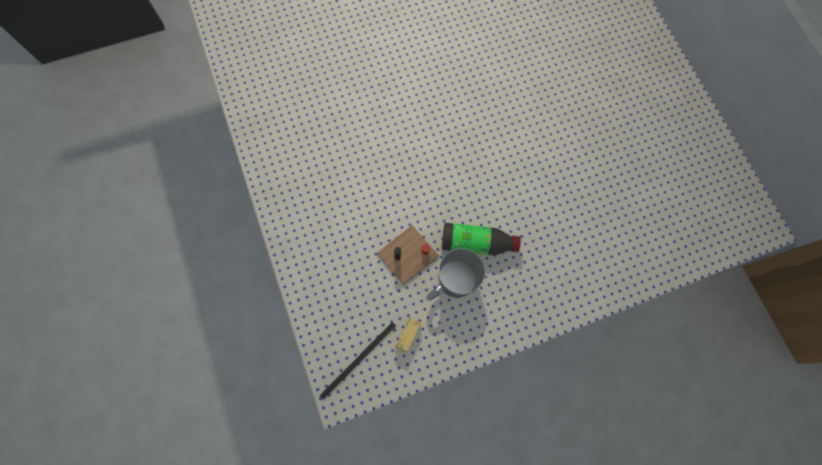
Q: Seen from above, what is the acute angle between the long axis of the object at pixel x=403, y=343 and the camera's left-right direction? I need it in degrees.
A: approx. 64 degrees
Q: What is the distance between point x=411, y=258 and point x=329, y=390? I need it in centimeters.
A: approx. 27 cm
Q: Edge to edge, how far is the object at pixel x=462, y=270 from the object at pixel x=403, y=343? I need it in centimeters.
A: approx. 4 cm
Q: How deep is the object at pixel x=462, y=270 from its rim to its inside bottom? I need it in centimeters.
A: approx. 7 cm
